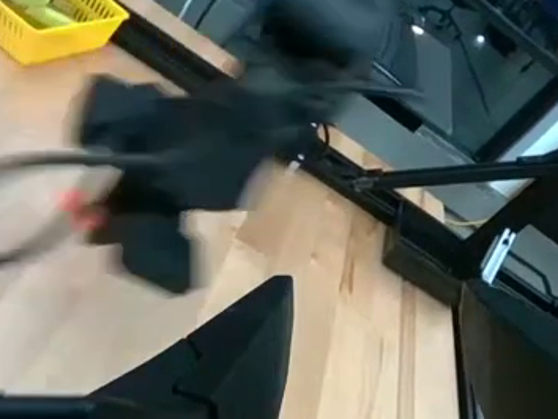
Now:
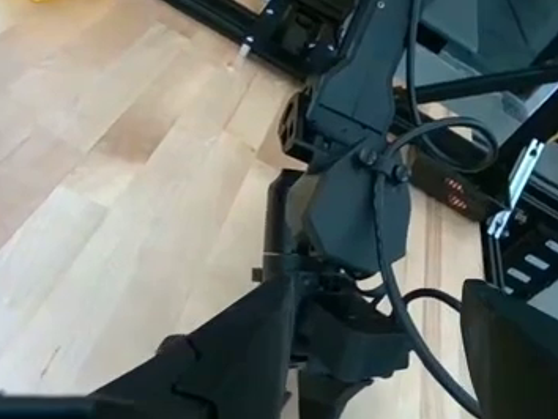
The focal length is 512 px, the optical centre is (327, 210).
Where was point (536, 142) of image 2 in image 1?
[509, 232]
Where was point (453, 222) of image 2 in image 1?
[427, 307]
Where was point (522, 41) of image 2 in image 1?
[485, 114]
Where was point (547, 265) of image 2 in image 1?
hidden
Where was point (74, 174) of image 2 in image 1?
[50, 252]
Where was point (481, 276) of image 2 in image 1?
[453, 366]
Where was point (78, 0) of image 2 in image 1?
[67, 65]
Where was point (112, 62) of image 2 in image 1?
hidden
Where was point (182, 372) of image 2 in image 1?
on the gripper
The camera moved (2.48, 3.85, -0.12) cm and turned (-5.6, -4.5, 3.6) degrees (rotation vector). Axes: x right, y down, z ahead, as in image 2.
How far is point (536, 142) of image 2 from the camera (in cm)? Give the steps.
Match in image 1: (509, 232)
Lens distortion: small
Without the rotation = (509, 232) rotated by (5.6, 4.5, -3.6) degrees = (556, 169)
Disparity in y = 169 - 142 = 27 px
Pixels from centre = 169 - 210 = -41 px
Depth = (focal length * move down - pixels from centre * move ahead) / disparity = (512 * 3.85 - (-41) * (-0.12)) / 27 = (1971.2 - 4.92) / 27 = 1966.28 / 27 = 72.8 cm
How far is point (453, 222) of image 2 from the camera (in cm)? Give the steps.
Match in image 1: (427, 307)
Lens distortion: small
Without the rotation = (427, 307) rotated by (5.6, 4.5, -3.6) degrees = (472, 250)
Disparity in y = 250 - 222 = 28 px
Pixels from centre = 250 - 210 = 40 px
Depth = (focal length * move down - pixels from centre * move ahead) / disparity = (512 * 3.85 - 40 * (-0.12)) / 28 = (1971.2 - (-4.8)) / 28 = 1976 / 28 = 70.6 cm
